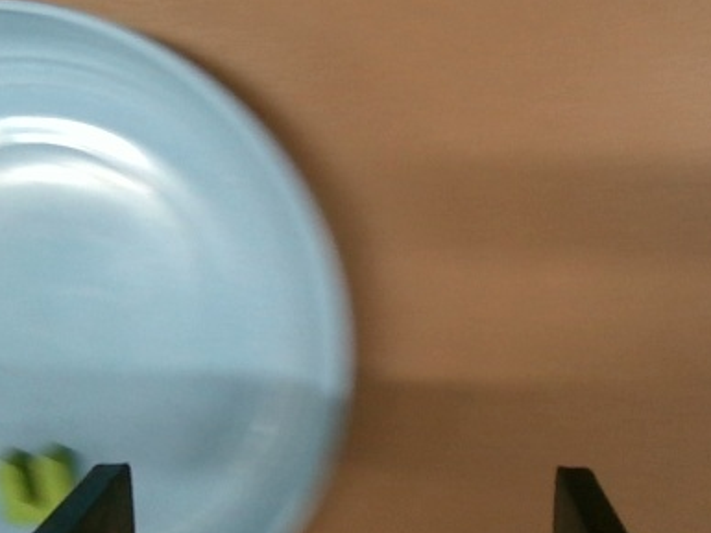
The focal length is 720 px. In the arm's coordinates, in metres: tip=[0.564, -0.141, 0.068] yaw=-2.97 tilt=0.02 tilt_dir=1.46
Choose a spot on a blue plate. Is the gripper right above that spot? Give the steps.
Blue plate: pixel (47, 224)
Spot straight below the gripper: (358, 402)
Error right in the picture ≈ -0.096 m
Error up in the picture ≈ 0.061 m
Picture right, in the arm's axes = (cos(yaw), sin(yaw)) = (cos(-2.97), sin(-2.97)) = (-0.985, -0.171)
Picture up, in the arm's axes = (-sin(yaw), cos(yaw)) = (0.171, -0.985)
Move = error right × picture right + error up × picture up = -0.096 × (-0.985, -0.171) + 0.061 × (0.171, -0.985) = (0.105, -0.044) m
New position = tip + move = (0.564, -0.141) + (0.105, -0.044) = (0.669, -0.185) m
Distance to move = √(0.105² + (-0.044)²) = 0.114 m
Lined up (within 0.02 m)? 0.114 ≥ 0.02, so no
